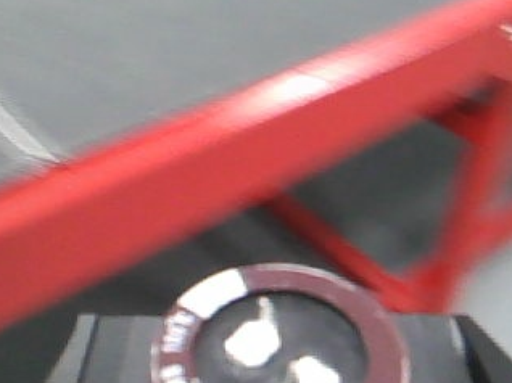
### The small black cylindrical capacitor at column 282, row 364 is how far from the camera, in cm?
9.2 cm.

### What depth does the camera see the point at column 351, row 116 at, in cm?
72.0 cm.

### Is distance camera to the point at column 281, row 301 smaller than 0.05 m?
No.

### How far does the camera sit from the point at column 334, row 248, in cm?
134.7 cm.

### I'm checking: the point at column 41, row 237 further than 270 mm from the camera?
Yes.

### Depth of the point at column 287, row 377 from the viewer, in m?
0.091 m.

